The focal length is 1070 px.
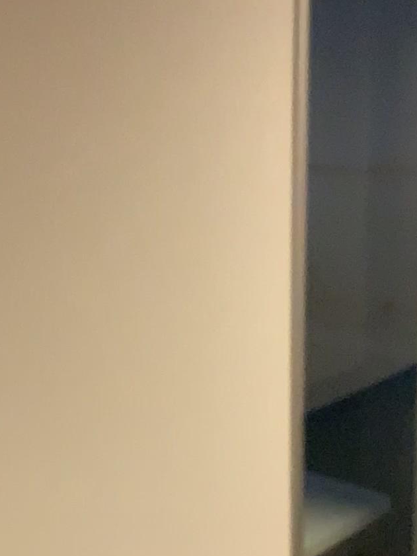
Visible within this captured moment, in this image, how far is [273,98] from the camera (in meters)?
1.09

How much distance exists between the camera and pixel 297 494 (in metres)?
1.35

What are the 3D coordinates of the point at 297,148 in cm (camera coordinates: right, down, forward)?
(9, -14, 116)

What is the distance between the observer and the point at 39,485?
883 mm

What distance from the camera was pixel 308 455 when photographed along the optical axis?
2.74 metres

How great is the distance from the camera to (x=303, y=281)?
243 centimetres

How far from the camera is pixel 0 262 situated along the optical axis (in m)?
0.82

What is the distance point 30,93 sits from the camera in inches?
32.4

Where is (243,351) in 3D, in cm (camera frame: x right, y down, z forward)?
(4, 7, 109)

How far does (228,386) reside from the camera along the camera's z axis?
3.54 feet

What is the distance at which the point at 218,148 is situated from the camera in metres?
1.02
